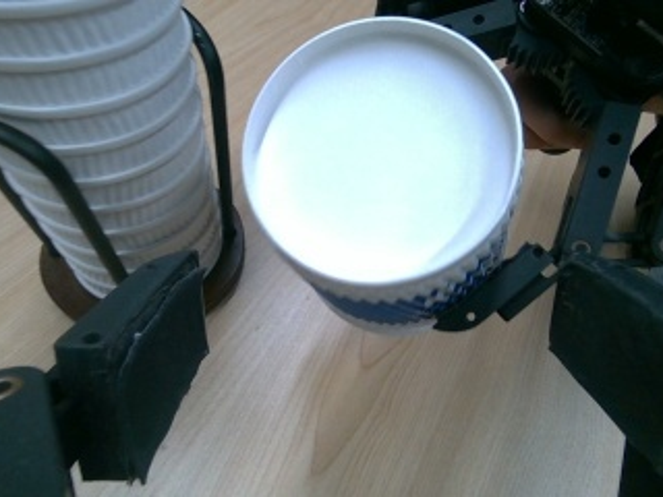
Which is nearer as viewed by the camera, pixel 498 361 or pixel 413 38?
pixel 413 38

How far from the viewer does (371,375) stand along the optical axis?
0.23 m

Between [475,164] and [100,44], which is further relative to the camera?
[100,44]

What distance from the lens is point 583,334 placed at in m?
0.09

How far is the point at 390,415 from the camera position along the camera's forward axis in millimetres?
220

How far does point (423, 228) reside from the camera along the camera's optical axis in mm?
93

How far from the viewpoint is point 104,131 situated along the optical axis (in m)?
0.14

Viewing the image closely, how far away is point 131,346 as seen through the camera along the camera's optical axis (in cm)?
6.8

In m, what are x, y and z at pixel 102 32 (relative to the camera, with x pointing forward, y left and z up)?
(0.120, 0.062, 0.058)

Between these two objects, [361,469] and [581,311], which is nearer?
[581,311]

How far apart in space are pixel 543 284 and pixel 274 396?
0.14 meters

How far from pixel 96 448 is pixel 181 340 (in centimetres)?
2.3

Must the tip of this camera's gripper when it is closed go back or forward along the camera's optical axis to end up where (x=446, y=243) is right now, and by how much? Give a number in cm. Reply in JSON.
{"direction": "back", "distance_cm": 2.1}

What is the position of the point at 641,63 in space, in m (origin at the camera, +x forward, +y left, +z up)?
(0.122, -0.085, 0.051)

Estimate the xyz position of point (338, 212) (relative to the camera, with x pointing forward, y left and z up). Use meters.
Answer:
(0.096, -0.002, 0.008)

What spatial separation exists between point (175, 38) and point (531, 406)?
0.23m

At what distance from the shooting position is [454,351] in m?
0.24

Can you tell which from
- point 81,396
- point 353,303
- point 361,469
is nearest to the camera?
point 81,396

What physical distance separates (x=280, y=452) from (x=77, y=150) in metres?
0.15

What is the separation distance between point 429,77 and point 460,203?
29 mm

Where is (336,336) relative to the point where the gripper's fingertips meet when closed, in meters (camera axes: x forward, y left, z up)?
(0.128, 0.006, -0.040)

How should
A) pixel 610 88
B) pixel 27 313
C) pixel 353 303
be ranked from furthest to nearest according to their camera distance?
1. pixel 27 313
2. pixel 610 88
3. pixel 353 303

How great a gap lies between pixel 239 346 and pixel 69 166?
12.2 cm

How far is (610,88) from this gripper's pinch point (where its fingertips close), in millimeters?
93

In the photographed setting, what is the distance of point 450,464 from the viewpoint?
0.21 m

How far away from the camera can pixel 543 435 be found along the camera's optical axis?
0.724ft

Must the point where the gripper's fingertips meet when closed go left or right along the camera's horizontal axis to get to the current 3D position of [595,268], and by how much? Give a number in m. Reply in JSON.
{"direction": "right", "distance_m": 0.039}
